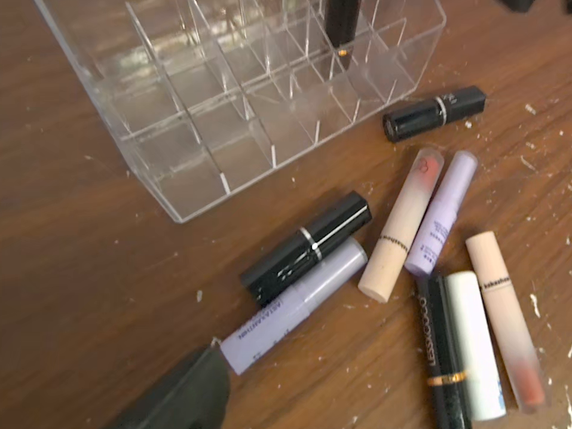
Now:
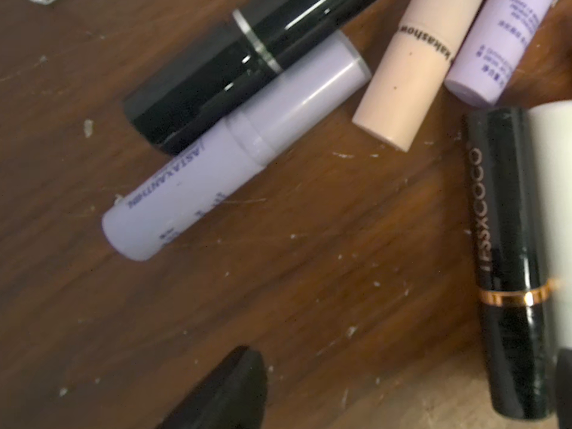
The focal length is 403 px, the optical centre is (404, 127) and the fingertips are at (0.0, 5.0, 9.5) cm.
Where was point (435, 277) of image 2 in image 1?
[402, 379]
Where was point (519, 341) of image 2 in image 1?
[452, 404]
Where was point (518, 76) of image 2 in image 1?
[440, 259]
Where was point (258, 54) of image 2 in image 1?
[313, 249]
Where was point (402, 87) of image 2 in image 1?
[385, 266]
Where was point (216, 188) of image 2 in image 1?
[286, 326]
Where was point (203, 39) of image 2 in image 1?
[286, 242]
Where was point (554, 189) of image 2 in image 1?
[462, 318]
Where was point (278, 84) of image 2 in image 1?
[321, 266]
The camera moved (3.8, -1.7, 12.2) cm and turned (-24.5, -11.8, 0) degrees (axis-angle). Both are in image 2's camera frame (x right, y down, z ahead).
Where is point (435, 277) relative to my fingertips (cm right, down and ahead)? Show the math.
Match in image 1: (402, 379)
Lens distortion: small, but non-square pixels can throw off triangulation
Estimated depth ~ 12.7 cm
Right of the camera ~ 1.0 cm
Down from the camera ~ 4.4 cm
From the fingertips = (right, down, depth) - fingertips = (1.0, 4.4, 12.7) - (0.0, 5.0, 9.5) = (1.0, -0.6, 3.2) cm
Would closing now pinch that exact spot? no
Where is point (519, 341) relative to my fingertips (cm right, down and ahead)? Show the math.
Match in image 1: (452, 404)
Lens distortion: small, but non-square pixels can throw off triangulation
Estimated depth ~ 11.0 cm
Right of the camera ~ 3.1 cm
Down from the camera ~ 5.4 cm
From the fingertips = (right, down, depth) - fingertips = (3.1, 5.4, 11.0) - (0.0, 5.0, 9.5) = (3.1, 0.4, 1.5) cm
Would closing now pinch that exact spot? maybe
